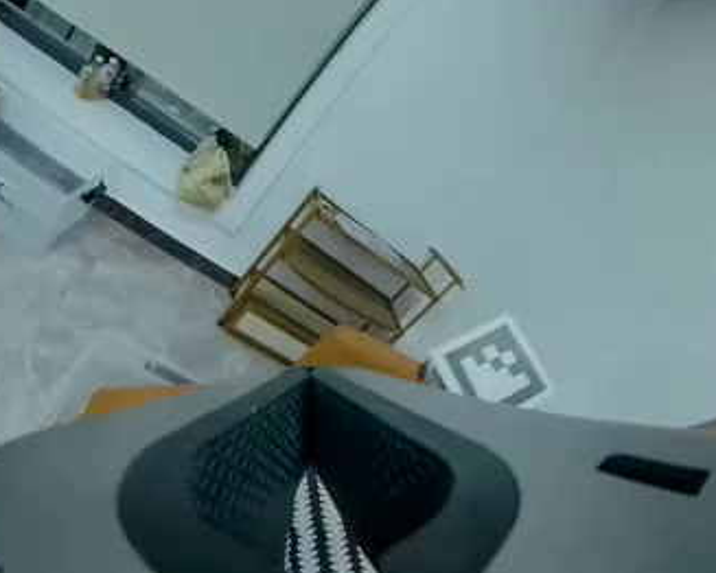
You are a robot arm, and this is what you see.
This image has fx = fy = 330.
is the spot at pixel (576, 197) further away than 3 m from cam
(A) Yes
(B) No
B
How far off is the spot at pixel (474, 84) from whoever took this picture?
(A) 1.2 m
(B) 2.7 m
A
Which is nearest the camera out of the spot at pixel (250, 3) and the spot at pixel (147, 79)?
(A) the spot at pixel (250, 3)
(B) the spot at pixel (147, 79)
A
Using depth, how far is the spot at pixel (449, 178) from the spot at pixel (75, 195)?
(A) 4.3 m
(B) 2.6 m
(C) 1.5 m
C
